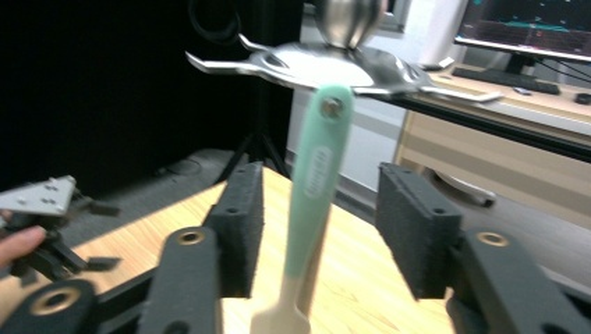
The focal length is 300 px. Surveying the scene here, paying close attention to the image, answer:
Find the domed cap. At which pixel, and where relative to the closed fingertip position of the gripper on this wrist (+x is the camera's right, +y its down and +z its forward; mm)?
(328, 59), offset (6, -54, 21)

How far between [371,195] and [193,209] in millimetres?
1261

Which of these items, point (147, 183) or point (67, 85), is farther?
point (147, 183)

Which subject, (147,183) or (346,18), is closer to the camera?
(346,18)

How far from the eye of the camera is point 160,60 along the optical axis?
58.25 inches

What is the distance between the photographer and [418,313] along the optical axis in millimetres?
472

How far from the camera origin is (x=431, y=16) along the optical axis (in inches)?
47.99

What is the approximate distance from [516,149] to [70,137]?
1878 mm

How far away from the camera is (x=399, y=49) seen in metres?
1.346

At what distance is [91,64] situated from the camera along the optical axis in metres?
1.262

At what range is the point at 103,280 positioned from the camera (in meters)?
0.476

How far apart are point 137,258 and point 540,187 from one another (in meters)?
1.428

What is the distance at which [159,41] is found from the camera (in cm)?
143.3

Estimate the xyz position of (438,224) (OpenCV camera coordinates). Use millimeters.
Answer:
(34, 14, 72)

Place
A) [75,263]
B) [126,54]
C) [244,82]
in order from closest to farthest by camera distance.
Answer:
[75,263] < [126,54] < [244,82]

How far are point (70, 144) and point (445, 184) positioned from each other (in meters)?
2.049

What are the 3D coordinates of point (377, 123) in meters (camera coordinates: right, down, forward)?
(0.420, -0.223, 1.552)

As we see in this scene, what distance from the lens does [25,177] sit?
4.102 feet
